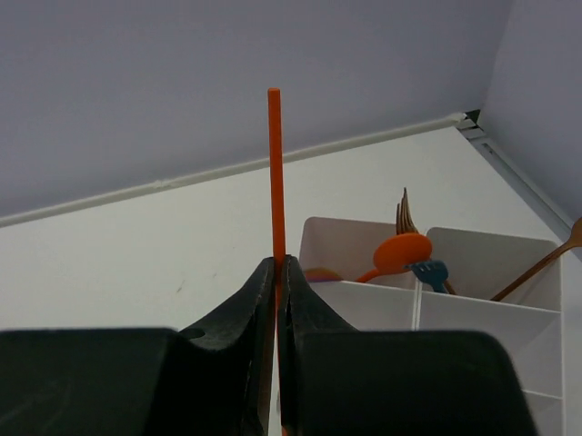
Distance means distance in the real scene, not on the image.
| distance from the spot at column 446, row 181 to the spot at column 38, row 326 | 56 centimeters |
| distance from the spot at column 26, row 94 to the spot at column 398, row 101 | 54 centimeters |
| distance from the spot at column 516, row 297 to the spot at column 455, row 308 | 7 centimeters |
